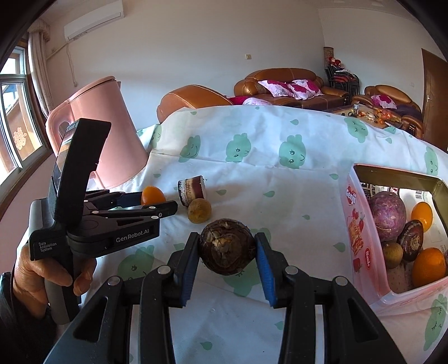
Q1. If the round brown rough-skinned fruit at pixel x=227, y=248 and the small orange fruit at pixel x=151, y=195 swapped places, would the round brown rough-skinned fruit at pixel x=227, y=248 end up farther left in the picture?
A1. yes

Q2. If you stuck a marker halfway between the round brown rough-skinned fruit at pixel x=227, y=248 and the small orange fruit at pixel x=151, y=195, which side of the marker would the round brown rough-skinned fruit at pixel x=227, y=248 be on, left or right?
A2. right

